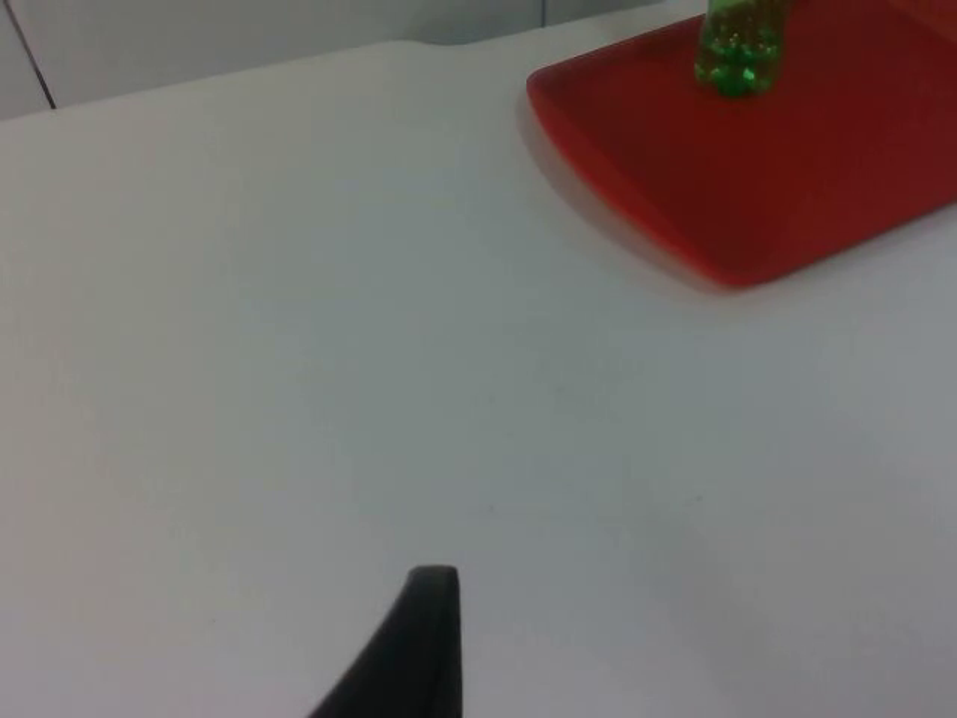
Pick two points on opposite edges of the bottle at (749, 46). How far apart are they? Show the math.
Real span: about 5.8 cm
Opposite edges: (700, 40), (783, 51)
Span in pixels = sqrt((783 - 700)^2 + (51 - 40)^2) = 84 px
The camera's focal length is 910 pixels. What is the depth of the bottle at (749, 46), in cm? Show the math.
Distance = focal length * real span / span in pixels = 910 * 5.8 / 84 = 62.8 cm
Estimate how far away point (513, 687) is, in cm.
39.9
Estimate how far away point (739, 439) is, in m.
0.480
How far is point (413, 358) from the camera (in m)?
0.523
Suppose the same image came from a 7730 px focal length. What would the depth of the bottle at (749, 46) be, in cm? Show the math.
Distance = focal length * real span / span in pixels = 7730 * 5.8 / 84 = 533.7 cm
